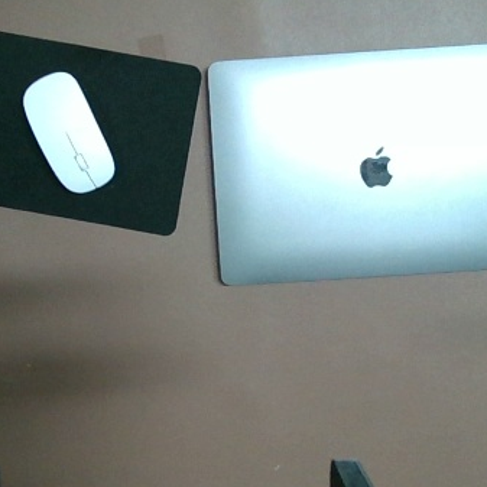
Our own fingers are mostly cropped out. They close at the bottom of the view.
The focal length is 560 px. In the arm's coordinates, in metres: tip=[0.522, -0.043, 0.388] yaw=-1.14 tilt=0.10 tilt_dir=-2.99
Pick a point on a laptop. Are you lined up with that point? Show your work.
Laptop: pixel (364, 164)
Spot straight below the gripper: (204, 254)
Offset right in the image ≈ 0.154 m
Offset up in the image ≈ 0.086 m
Image right, in the arm's axes = (cos(yaw), sin(yaw)) = (cos(-1.14), sin(-1.14)) = (0.418, -0.909)
Image up, in the arm's axes = (-sin(yaw), cos(yaw)) = (0.909, 0.418)
Move = offset right × image right + offset up × image up = 0.154 × (0.418, -0.909) + 0.086 × (0.909, 0.418) = (0.143, -0.104) m
New position = tip + move = (0.522, -0.043) + (0.143, -0.104) = (0.665, -0.147) m
Distance to move = √(0.143² + (-0.104)²) = 0.177 m
Lined up (within 0.02 m)? 0.177 ≥ 0.02, so no
